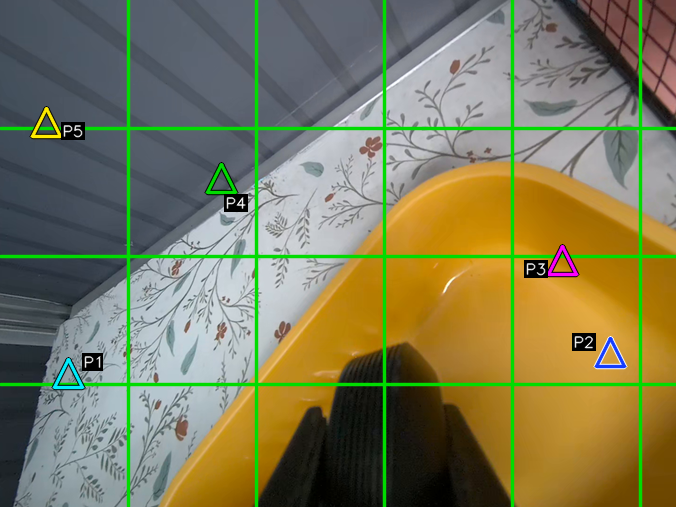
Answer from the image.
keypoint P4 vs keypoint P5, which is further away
keypoint P4

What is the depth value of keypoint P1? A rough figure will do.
0.42 meters

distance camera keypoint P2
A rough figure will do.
0.12 meters

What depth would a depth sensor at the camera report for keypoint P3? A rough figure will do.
0.13 meters

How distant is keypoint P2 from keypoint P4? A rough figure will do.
0.37 meters

